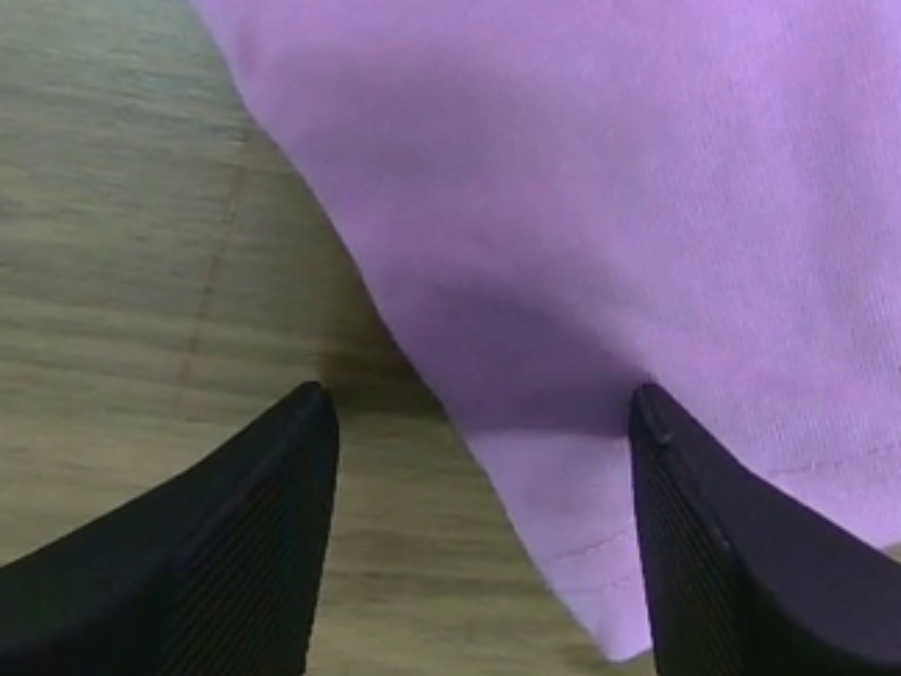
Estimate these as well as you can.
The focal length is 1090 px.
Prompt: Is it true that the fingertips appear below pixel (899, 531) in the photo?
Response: No.

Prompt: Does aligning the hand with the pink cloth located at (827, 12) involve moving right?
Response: Yes.

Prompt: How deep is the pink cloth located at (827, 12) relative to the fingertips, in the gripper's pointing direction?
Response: 2.1 cm.

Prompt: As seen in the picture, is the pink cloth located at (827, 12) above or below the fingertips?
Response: Above.

